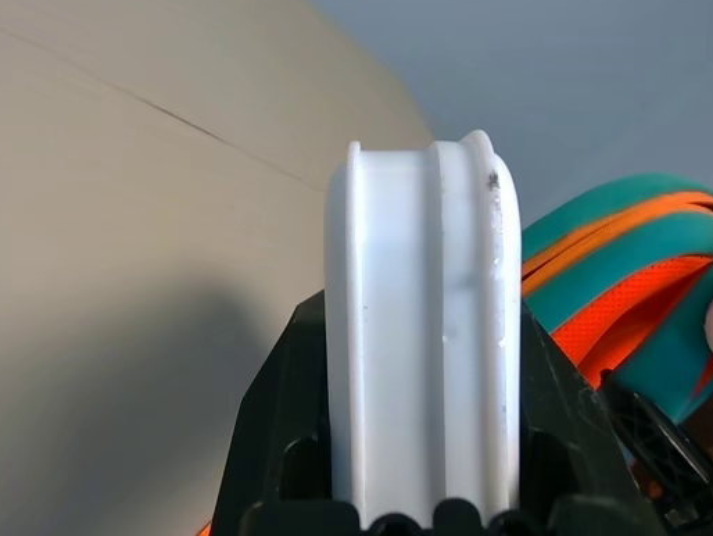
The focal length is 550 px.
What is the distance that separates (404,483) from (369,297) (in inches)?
1.09

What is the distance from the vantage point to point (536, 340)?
93mm

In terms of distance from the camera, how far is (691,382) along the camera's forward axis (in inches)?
12.48

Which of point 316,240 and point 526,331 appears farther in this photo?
point 316,240

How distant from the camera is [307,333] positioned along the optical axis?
0.10m

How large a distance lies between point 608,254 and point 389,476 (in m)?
0.26

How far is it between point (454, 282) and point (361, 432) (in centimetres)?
2.6

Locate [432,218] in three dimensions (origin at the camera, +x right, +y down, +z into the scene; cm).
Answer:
(1.1, -0.7, 8.2)

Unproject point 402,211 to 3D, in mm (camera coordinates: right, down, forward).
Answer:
(7, -8, 83)

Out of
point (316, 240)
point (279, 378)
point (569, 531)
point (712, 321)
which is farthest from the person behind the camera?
point (316, 240)

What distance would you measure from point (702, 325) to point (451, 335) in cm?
29.4

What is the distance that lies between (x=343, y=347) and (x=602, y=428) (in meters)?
0.04

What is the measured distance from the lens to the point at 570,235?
0.31m

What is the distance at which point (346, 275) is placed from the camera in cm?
8.1

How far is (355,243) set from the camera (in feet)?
0.27

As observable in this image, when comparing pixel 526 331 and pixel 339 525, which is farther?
pixel 526 331

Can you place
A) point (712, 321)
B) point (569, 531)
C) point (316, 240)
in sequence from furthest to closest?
point (316, 240) > point (712, 321) > point (569, 531)

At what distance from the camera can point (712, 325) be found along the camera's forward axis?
0.30m

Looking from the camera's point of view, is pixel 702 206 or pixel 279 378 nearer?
pixel 279 378

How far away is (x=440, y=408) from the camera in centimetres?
7.9

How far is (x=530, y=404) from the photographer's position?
8.1cm

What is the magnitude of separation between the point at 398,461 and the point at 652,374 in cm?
30.0

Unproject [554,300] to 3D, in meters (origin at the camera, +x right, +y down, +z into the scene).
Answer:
(0.111, 0.018, 0.306)
